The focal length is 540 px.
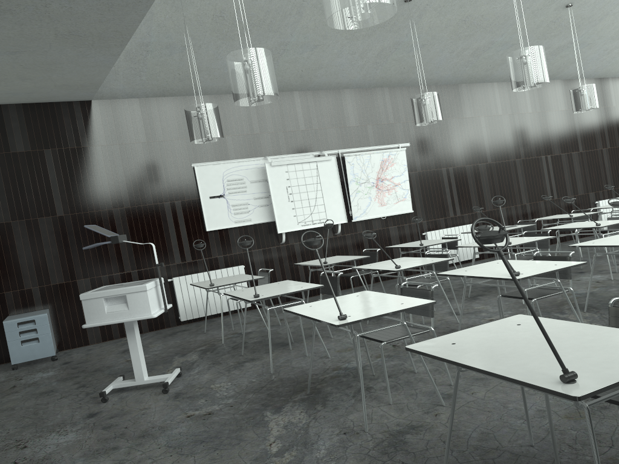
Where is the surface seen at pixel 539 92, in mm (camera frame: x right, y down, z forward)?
(4575, -2772, 10663)

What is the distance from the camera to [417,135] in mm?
9411

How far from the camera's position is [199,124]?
562 centimetres

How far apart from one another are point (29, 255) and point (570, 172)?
9880mm

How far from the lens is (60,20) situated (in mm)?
2986

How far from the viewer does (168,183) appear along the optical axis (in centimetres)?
762

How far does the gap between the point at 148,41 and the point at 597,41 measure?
7940 mm

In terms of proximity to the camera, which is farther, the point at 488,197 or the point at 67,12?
the point at 488,197

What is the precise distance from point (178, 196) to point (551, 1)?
6229 mm

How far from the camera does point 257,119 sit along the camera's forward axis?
823 centimetres

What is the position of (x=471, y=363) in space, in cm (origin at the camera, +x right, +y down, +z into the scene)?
(62, 50, 203)

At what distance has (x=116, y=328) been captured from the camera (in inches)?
287

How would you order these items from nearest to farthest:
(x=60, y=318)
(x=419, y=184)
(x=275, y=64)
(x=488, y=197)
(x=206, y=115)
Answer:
(x=206, y=115) → (x=60, y=318) → (x=275, y=64) → (x=419, y=184) → (x=488, y=197)

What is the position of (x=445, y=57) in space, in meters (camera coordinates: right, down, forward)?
(2.22, -2.85, 8.78)

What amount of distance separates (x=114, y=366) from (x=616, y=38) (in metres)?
10.0

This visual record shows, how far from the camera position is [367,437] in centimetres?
308

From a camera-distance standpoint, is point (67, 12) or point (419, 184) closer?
point (67, 12)

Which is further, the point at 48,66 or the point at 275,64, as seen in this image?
the point at 275,64

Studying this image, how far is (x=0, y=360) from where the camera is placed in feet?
22.1

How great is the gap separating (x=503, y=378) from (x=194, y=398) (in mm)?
2975

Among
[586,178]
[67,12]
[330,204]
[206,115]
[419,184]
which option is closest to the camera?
[67,12]

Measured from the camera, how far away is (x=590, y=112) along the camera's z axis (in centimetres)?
1122

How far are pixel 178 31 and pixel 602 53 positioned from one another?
8.20m
